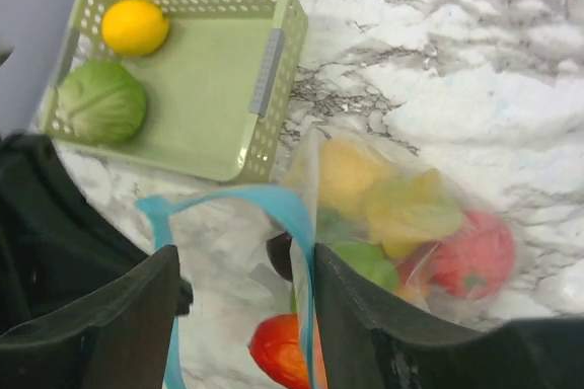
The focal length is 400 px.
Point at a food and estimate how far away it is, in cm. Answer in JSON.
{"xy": [100, 97], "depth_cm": 44.6}
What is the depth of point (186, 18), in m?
0.51
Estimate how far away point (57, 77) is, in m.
0.48
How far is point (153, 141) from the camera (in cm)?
50.2
